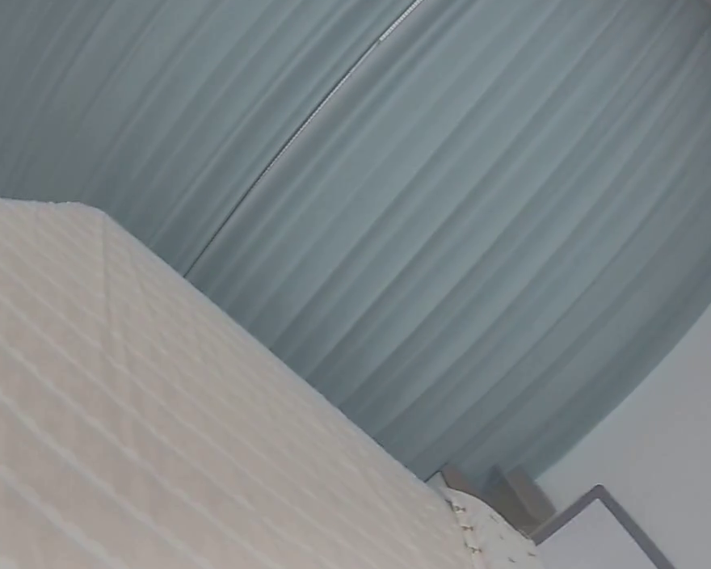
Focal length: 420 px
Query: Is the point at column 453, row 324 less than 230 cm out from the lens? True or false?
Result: true
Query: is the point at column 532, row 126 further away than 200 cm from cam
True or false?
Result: false
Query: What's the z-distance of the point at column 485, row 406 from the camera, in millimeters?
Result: approximately 1686 mm
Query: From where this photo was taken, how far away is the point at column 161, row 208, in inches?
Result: approximately 58.2 in
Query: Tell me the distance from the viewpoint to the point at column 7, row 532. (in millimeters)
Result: approximately 226 mm
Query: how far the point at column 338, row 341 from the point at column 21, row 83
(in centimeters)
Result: approximately 168.8 cm
